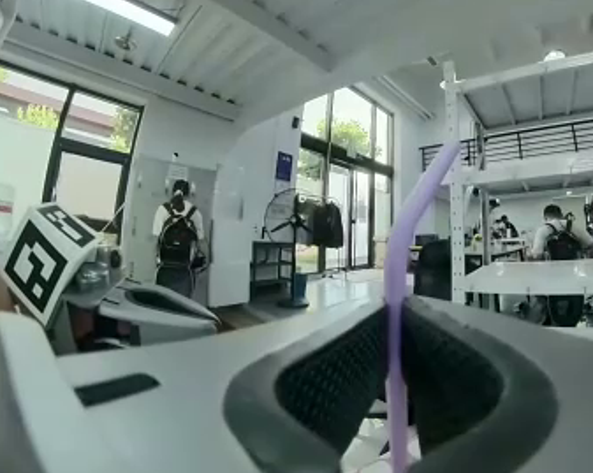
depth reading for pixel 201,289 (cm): 320
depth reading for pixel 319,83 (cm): 234
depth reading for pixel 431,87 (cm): 522
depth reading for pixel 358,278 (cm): 479
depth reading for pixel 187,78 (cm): 292
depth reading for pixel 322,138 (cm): 482
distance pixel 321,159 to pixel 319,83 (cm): 252
